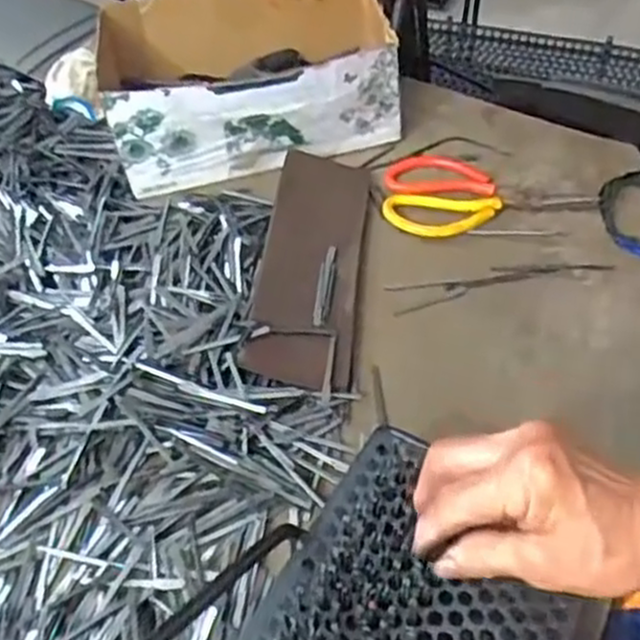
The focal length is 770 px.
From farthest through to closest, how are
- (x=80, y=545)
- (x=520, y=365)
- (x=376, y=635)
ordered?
1. (x=520, y=365)
2. (x=80, y=545)
3. (x=376, y=635)

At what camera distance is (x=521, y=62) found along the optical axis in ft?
3.372

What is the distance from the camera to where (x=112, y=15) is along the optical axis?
2.628 ft

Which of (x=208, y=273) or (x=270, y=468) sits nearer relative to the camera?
(x=270, y=468)

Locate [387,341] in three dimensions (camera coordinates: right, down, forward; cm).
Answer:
(5.4, 1.7, 61.5)

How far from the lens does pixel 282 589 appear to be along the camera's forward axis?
1.368 feet

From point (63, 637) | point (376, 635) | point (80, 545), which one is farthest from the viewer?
point (80, 545)

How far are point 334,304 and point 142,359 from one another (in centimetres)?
15.9

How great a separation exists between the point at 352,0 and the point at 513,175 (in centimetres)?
27.0

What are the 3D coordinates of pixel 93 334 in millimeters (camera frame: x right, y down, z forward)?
(-181, 12, 612)

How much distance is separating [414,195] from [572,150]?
0.169 metres

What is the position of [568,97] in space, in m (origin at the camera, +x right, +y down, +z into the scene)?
(0.249, -0.223, 0.768)

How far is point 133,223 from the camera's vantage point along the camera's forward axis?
717 mm

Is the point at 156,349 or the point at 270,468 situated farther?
the point at 156,349

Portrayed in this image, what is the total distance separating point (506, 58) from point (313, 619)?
0.843 meters

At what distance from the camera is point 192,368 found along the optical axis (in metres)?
0.581

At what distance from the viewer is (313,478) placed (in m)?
0.538

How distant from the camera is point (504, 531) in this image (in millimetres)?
376

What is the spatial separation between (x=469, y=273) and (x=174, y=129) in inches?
11.92

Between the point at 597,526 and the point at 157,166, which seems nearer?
the point at 597,526

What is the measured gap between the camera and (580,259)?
64.9 centimetres

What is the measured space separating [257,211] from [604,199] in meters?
0.314

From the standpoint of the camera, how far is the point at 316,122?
72.8 cm
